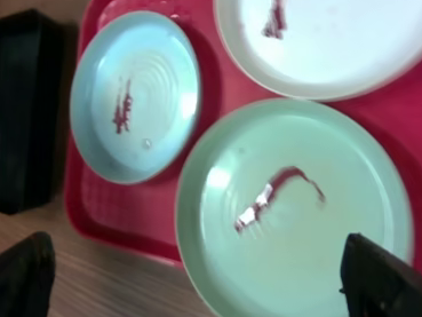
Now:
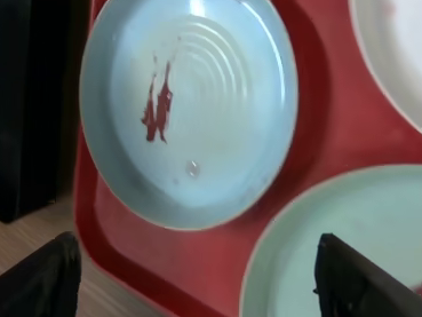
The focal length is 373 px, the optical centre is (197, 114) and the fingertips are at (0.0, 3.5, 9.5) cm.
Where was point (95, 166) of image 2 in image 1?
[82, 158]
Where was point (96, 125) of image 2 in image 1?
[82, 130]
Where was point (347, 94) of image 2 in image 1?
[229, 78]
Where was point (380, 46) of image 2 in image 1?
[238, 46]
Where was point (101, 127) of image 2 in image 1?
[86, 131]
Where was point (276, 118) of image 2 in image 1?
[191, 98]
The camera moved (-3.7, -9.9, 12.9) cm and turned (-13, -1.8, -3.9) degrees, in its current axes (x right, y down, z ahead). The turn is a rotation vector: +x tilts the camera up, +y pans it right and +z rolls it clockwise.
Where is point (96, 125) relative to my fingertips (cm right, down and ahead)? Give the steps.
In image 1: (82, 130)
Lens distortion: small
Without the rotation = (82, 130) rotated by (13, 1.8, 3.9) degrees = (95, 37)
Disparity in y = 37 - 125 = -88 px
Pixels from centre = 37 - 114 = -77 px
Depth = (focal length × move down - pixels from centre × move ahead) / disparity = (373 × (-9.9) - (-77) × 12.9) / (-88) = (-3692.7 - (-993.3)) / (-88) = -2699.4 / (-88) = 30.7 cm
Right of the camera = (x - centre x) × depth / focal length = (96 - 197) × 30.7 / 373 = -8.3 cm
Down from the camera = (y - centre y) × depth / focal length = (125 - 114) × 30.7 / 373 = 0.9 cm
Offset = (right, down, depth) - fingertips = (-8.3, 0.9, 30.7) - (0.0, 3.5, 9.5) = (-8.3, -2.6, 21.2) cm
Between the fingers? no
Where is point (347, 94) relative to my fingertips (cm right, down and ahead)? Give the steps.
In image 1: (229, 78)
Lens distortion: small
Without the rotation = (229, 78) rotated by (13, 1.8, 3.9) degrees = (248, -8)
Disparity in y = -8 - 94 = -102 px
Pixels from centre = -8 - 114 = -122 px
Depth = (focal length × move down - pixels from centre × move ahead) / disparity = (373 × (-9.9) - (-122) × 12.9) / (-102) = (-3692.7 - (-1573.8)) / (-102) = -2118.9 / (-102) = 20.8 cm
Right of the camera = (x - centre x) × depth / focal length = (347 - 197) × 20.8 / 373 = 8.4 cm
Down from the camera = (y - centre y) × depth / focal length = (94 - 114) × 20.8 / 373 = -1.1 cm
Offset = (right, down, depth) - fingertips = (8.4, -1.1, 20.8) - (0.0, 3.5, 9.5) = (8.4, -4.6, 11.3) cm
Between the fingers? no
